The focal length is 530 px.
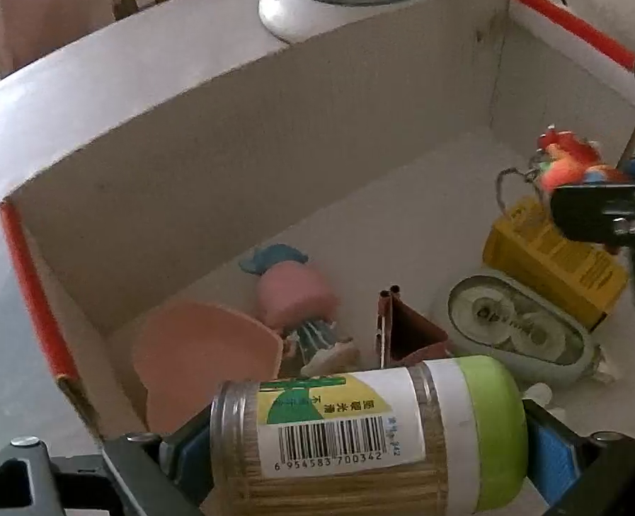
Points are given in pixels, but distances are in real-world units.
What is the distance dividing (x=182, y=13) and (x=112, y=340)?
0.331 m

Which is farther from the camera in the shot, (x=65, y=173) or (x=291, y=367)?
(x=291, y=367)

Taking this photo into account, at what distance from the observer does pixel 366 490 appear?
0.349ft

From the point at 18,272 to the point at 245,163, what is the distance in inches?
4.54

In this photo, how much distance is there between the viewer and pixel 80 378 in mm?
141

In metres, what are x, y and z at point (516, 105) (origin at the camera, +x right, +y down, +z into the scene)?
(0.116, -0.092, 0.290)

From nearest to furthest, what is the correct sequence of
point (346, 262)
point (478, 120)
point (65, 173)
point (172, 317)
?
point (65, 173) < point (172, 317) < point (346, 262) < point (478, 120)

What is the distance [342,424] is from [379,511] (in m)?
0.022

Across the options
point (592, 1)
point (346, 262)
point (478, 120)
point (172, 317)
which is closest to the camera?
point (172, 317)

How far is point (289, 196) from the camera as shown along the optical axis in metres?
0.267

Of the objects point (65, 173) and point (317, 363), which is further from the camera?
point (317, 363)

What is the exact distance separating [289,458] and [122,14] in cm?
95.1

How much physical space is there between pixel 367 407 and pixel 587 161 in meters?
0.112

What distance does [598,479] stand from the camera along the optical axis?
0.242 feet

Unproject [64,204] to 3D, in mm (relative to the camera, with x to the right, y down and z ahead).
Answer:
(-99, -21, 191)

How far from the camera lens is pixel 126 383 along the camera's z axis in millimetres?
229

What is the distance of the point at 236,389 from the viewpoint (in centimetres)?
12.1

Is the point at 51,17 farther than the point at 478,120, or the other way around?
the point at 51,17

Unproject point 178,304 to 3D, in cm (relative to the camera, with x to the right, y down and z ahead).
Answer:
(-6.3, 2.0, 23.5)

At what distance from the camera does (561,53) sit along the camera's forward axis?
240 mm

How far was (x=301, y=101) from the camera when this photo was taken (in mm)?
231

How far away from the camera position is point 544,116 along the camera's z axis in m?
0.276

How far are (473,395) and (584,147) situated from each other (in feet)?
0.337
